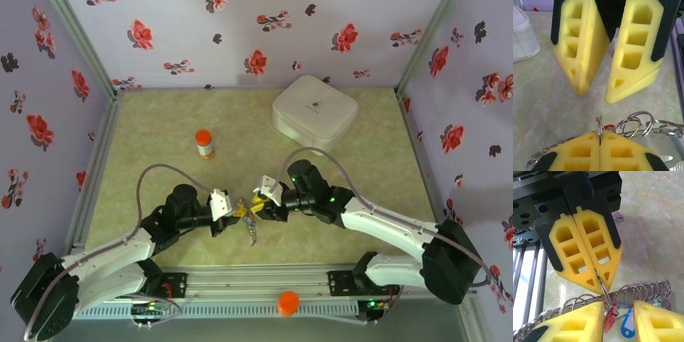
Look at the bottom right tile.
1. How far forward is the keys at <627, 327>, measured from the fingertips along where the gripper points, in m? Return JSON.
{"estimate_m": 0.078}
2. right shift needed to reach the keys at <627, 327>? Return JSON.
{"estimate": true}
